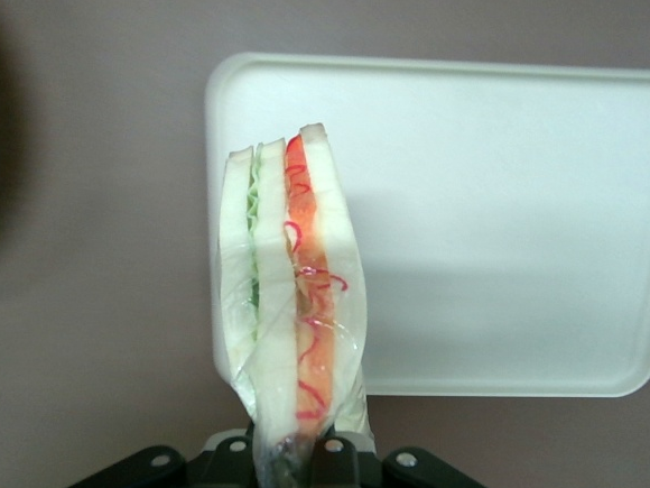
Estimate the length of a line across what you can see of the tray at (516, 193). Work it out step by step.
Actual span ~ 27.2 cm
Edge pixels: (438, 393), (450, 63)
Apparent span = sqrt((450 - 438)**2 + (393 - 63)**2) = 330 px
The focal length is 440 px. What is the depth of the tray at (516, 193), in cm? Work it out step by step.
Distance from the camera = focal length * actual span / apparent span = 440 * 27.2 / 330 = 36.3 cm
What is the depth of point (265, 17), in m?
0.31
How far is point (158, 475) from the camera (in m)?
0.10
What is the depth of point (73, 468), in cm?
39.6
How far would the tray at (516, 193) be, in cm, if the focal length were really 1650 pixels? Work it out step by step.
Distance from the camera = focal length * actual span / apparent span = 1650 * 27.2 / 330 = 136.0 cm
